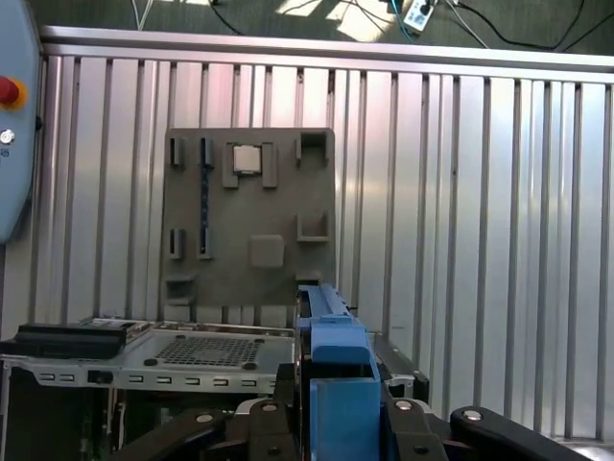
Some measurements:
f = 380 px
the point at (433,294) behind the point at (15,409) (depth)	162 mm
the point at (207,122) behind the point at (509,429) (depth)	374 mm
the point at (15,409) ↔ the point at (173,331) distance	143 mm
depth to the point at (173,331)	409 mm
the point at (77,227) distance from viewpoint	468 mm
